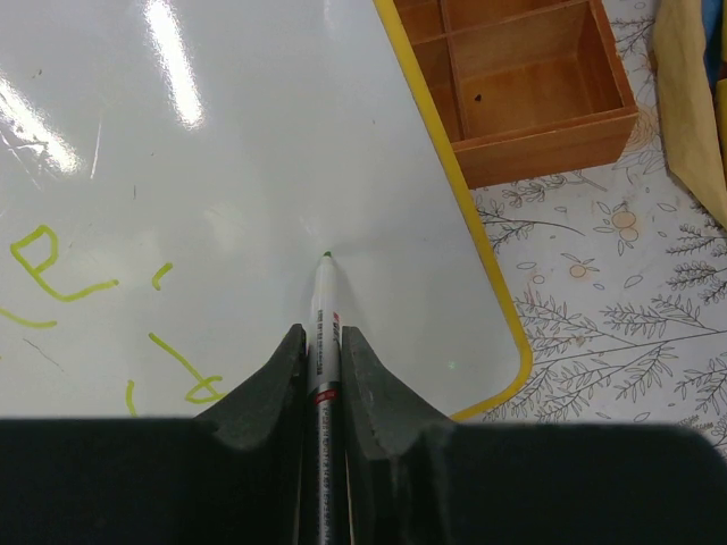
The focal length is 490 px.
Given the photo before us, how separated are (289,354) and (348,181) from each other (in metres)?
0.09

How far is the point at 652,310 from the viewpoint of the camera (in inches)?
11.04

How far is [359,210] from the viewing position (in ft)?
0.63

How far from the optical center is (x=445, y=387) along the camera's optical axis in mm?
239

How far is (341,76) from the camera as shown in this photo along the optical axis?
0.17 meters

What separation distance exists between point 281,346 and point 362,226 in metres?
0.08

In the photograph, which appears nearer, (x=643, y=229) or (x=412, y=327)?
(x=412, y=327)

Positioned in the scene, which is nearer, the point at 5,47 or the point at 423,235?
the point at 5,47

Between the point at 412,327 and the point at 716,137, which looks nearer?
the point at 412,327

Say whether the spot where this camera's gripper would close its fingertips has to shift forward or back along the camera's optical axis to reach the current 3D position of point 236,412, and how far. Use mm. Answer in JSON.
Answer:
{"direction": "back", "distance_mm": 67}

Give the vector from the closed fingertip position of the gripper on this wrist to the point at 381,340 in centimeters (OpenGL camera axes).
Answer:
(1.9, -1.0, -7.3)

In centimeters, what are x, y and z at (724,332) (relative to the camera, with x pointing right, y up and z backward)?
(18.9, -3.1, -26.9)

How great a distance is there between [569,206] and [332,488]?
0.884 feet

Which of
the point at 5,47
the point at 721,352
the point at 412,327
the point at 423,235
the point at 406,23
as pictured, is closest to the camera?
the point at 5,47

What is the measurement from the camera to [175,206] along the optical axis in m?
0.18

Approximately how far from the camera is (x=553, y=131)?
27.9cm

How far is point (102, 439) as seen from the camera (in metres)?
0.03

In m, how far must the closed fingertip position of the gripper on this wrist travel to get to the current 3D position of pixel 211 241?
0.07

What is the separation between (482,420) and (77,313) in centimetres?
21.6

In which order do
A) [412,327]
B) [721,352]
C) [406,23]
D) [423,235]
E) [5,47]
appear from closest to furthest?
[5,47] → [423,235] → [412,327] → [721,352] → [406,23]

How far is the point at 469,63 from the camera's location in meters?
0.34

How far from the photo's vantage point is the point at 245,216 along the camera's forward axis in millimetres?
186

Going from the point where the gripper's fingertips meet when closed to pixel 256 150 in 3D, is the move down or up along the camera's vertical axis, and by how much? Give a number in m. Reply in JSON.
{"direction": "up", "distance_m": 0.064}

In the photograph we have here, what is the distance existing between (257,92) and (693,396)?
259 mm

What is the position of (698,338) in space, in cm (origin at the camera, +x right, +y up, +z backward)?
(17.7, -3.5, -27.1)

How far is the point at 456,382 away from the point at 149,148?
0.17 metres

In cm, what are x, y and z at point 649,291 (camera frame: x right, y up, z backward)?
(15.9, -1.1, -28.4)
